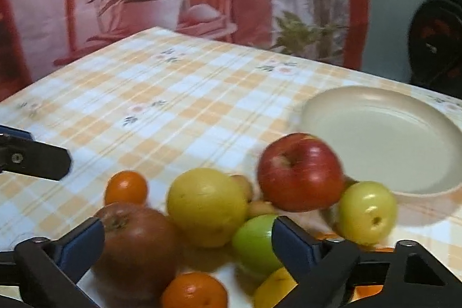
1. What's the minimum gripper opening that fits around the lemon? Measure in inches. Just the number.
2
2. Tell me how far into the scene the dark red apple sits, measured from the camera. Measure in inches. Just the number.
7
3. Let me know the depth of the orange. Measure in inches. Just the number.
7
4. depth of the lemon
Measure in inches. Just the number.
8
